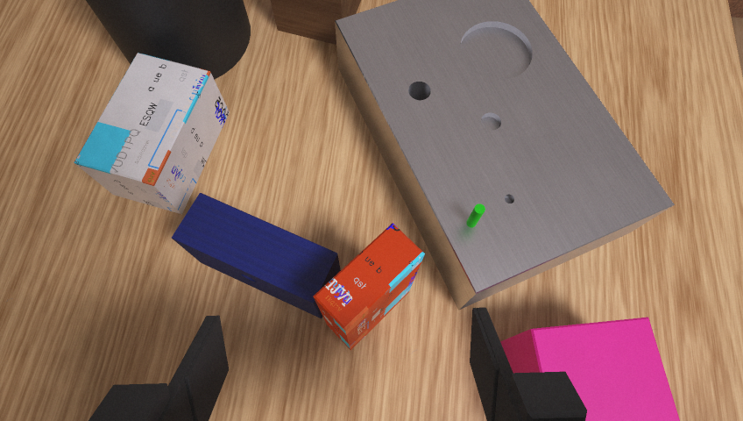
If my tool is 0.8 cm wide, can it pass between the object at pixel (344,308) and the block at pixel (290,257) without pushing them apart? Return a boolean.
false
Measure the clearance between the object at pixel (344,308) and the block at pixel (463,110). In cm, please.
2.1
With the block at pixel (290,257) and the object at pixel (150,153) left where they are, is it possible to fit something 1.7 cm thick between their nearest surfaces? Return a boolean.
true
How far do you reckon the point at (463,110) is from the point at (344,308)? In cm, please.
13.3
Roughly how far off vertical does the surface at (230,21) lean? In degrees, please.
0
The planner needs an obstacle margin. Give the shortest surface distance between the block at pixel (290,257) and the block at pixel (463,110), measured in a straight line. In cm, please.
5.2
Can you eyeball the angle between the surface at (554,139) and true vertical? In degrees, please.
90
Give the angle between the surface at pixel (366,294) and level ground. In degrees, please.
0
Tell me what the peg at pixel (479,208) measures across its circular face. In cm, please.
0.5
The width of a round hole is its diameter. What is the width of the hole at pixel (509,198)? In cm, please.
0.5
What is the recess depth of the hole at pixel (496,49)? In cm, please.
0.5
